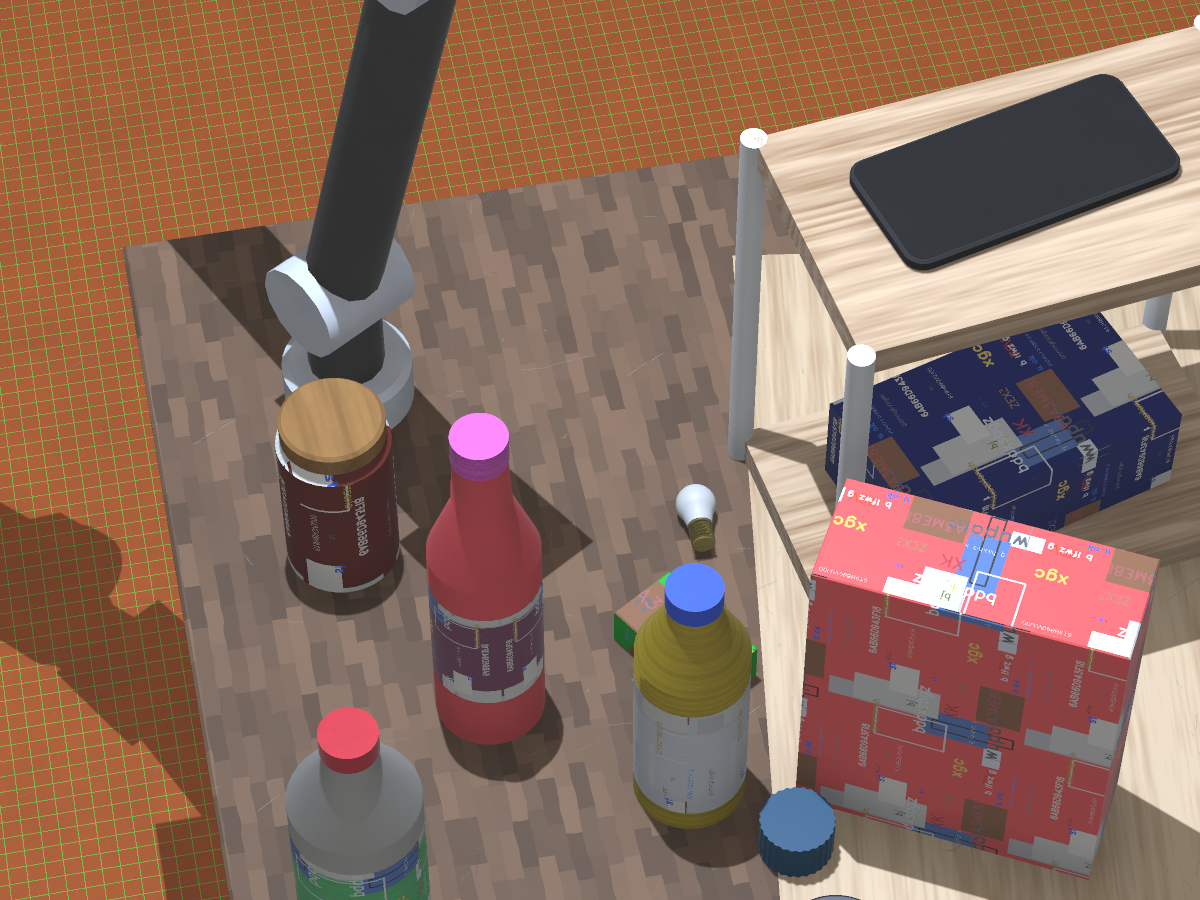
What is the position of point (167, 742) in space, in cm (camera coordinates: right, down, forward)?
(-32.7, 22.1, 285.9)

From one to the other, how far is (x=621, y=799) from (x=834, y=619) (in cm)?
20.2

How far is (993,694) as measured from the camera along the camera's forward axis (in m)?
1.888

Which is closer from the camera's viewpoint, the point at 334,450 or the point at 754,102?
the point at 334,450

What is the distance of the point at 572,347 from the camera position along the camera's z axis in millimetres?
2215

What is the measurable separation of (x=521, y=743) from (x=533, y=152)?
4.120 feet

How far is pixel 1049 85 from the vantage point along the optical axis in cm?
198.2

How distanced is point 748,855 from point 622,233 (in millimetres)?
442

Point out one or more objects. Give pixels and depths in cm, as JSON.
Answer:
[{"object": "bulb", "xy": [698, 515], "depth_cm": 211.6}, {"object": "box", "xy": [1022, 426], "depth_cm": 207.8}]

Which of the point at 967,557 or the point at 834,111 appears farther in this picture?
the point at 834,111

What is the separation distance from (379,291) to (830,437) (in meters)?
0.264

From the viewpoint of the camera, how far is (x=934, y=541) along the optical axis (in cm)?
187.3

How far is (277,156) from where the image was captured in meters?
3.228

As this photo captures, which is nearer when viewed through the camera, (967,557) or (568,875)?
(967,557)

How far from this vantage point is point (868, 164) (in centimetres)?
193.7

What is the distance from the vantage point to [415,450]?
7.114 feet

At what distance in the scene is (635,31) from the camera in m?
3.318

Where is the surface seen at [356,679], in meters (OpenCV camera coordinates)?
(-0.133, 0.126, 2.070)
